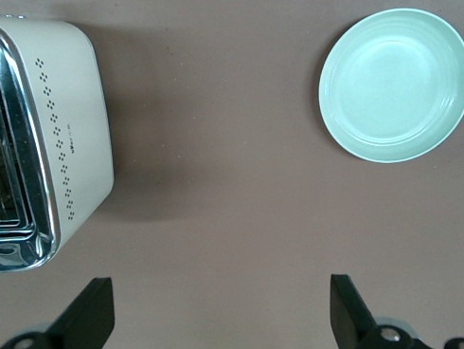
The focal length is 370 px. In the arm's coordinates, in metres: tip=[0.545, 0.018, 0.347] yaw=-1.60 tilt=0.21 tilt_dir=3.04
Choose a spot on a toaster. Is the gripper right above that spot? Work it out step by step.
Toaster: pixel (65, 132)
Where the gripper would land: (243, 115)
Gap right in the picture ≈ -0.179 m
Gap up in the picture ≈ 0.015 m (measured in the arm's xy plane; from this camera angle, the point appears below the landing spot)
Picture right, in the arm's axes = (cos(yaw), sin(yaw)) = (cos(-1.60), sin(-1.60)) = (-0.029, -1.000)
Picture up, in the arm's axes = (-sin(yaw), cos(yaw)) = (1.000, -0.029)
Move = gap right × picture right + gap up × picture up = -0.179 × (-0.029, -1.000) + 0.015 × (1.000, -0.029) = (0.020, 0.179) m
Target = tip + move = (0.545, 0.018) + (0.020, 0.179) = (0.565, 0.197) m
Distance to move = √(0.020² + 0.179²) = 0.180 m
Lined up (within 0.02 m)? 0.180 ≥ 0.02, so no
